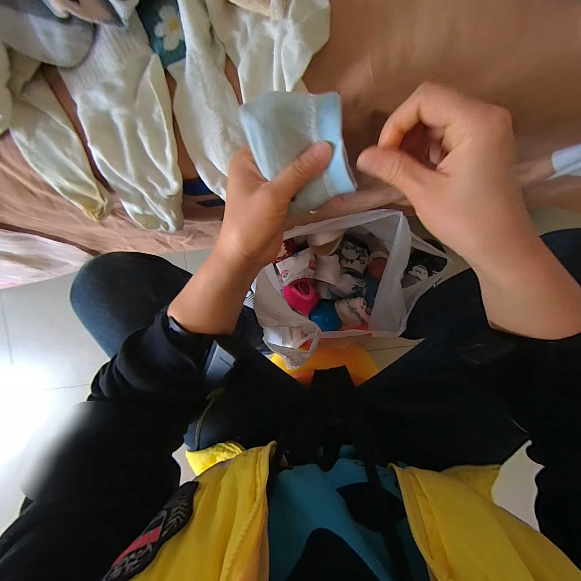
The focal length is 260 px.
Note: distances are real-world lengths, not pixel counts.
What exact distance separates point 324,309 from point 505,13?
1.695 feet

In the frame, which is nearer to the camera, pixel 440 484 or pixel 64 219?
pixel 440 484

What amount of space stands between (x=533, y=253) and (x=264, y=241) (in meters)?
0.189

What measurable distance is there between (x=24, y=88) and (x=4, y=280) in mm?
482

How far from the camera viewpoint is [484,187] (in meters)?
0.161

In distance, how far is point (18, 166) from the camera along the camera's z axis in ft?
0.841

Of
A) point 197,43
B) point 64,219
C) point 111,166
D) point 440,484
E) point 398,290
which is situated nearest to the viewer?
point 440,484

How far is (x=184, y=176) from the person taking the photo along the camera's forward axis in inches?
10.57

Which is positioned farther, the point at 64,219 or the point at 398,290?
the point at 398,290

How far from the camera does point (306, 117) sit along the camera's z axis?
182mm

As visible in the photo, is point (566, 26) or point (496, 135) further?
point (566, 26)

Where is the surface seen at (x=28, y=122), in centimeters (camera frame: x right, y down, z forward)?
(-23.5, -15.0, 23.3)

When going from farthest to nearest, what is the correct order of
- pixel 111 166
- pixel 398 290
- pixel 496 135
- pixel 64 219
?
pixel 398 290 → pixel 64 219 → pixel 111 166 → pixel 496 135

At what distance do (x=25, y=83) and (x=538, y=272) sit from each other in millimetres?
426

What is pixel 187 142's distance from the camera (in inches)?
9.67

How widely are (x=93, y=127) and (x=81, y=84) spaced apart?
0.104ft

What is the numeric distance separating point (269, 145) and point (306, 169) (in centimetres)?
3.3

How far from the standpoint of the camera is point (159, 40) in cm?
21.5

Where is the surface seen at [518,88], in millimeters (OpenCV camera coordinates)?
(193, -171, 220)

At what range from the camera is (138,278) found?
0.311m

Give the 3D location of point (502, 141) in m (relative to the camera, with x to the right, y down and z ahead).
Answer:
(0.121, -0.085, 0.149)

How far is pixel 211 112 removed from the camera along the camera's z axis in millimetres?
229

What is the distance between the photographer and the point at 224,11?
204 mm
